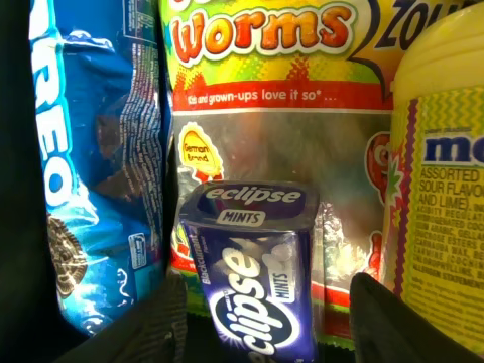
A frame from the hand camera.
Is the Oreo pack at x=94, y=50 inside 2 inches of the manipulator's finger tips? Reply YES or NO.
NO
